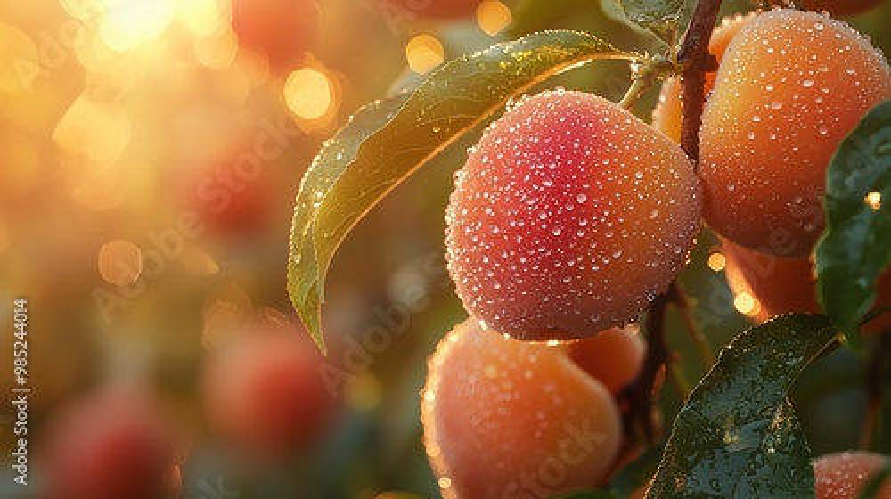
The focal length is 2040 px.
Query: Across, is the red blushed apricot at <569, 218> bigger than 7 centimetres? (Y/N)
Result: N
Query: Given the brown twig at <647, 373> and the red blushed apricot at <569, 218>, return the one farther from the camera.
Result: the brown twig
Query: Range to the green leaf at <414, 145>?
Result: 41.2 centimetres
